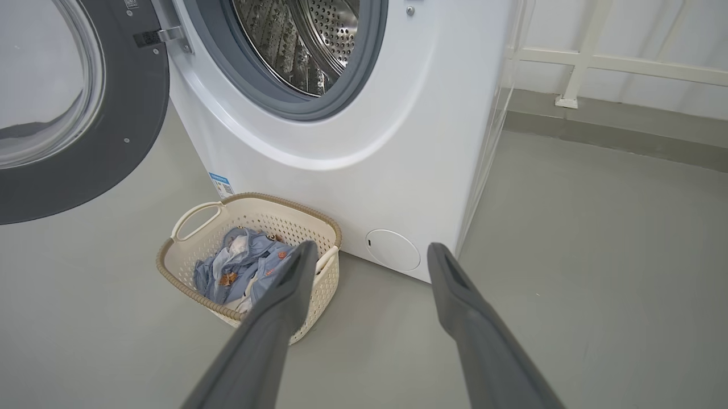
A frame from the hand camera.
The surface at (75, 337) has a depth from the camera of 50 cm.
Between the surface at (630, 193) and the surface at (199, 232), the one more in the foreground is the surface at (199, 232).
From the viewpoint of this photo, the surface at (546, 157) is 87 cm away.
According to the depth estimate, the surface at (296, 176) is 51 cm from the camera.
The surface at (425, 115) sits 32 cm from the camera.
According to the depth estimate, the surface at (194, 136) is 59 cm from the camera.
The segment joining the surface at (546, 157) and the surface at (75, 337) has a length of 123 cm.
